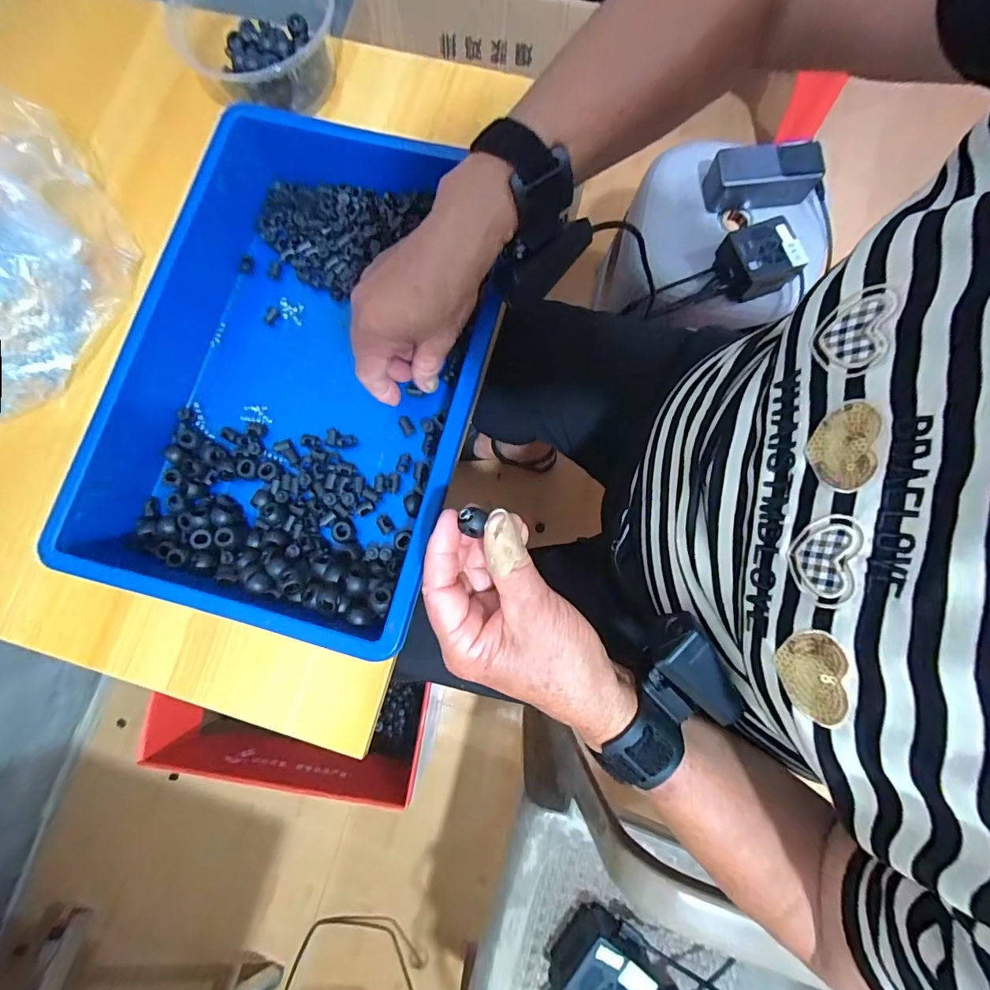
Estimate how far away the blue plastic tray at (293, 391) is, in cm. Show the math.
Edge pixels: (355, 127), (212, 615)
Physical size across the line of sight: about 38.9 cm
Size in the image = sqrt((355 - 212)^2 + (615 - 127)^2) = 509 px
Focal length: about 450 px
Distance from the camera = focal length * physical size / size in the image = 450 * 38.9 / 509 = 34.4 cm
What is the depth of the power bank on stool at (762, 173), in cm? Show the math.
Edge pixels: (701, 183), (825, 168)
Physical size across the line of sight: about 16.5 cm
Size in the image = sqrt((825 - 701)^2 + (183 - 168)^2) = 125 px
Distance from the camera = focal length * physical size / size in the image = 450 * 16.5 / 125 = 59.4 cm
